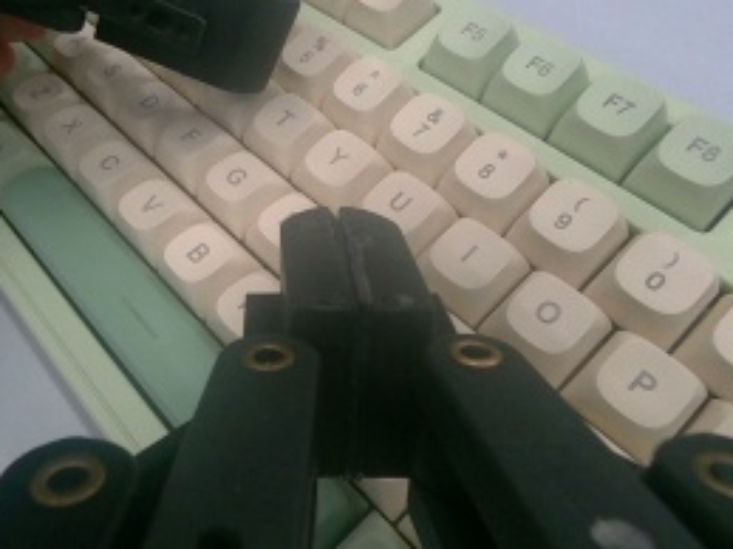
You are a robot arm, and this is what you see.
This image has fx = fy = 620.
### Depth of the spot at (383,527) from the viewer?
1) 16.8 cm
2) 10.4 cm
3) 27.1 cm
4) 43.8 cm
2) 10.4 cm

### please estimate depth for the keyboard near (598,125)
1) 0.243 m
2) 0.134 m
2) 0.134 m

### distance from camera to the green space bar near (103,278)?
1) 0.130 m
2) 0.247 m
1) 0.130 m

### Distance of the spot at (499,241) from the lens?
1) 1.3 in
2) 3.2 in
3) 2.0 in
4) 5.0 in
4) 5.0 in

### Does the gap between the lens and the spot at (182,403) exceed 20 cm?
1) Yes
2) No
2) No

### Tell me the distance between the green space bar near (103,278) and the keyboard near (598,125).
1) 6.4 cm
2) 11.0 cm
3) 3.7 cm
2) 11.0 cm

